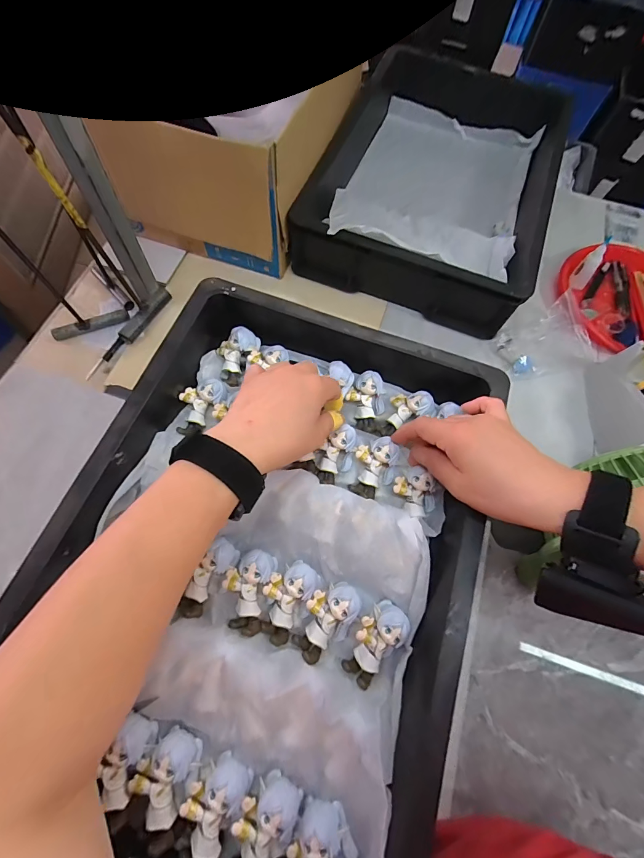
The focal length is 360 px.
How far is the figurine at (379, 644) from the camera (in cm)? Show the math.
Edge pixels: (400, 609), (347, 673)
Physical size ≈ 6.7 cm
Size in the image = √((400 − 347)² + (673 − 609)²) = 83 px
Distance from the camera = focal length × physical size ÷ size in the image = 360 × 6.7 ÷ 83 = 29.1 cm
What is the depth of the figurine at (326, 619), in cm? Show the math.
Edge pixels: (358, 594), (301, 656)
Physical size ≈ 6.9 cm
Size in the image = √((358 − 301)² + (656 − 594)²) = 84 px
Distance from the camera = focal length × physical size ÷ size in the image = 360 × 6.9 ÷ 84 = 29.6 cm
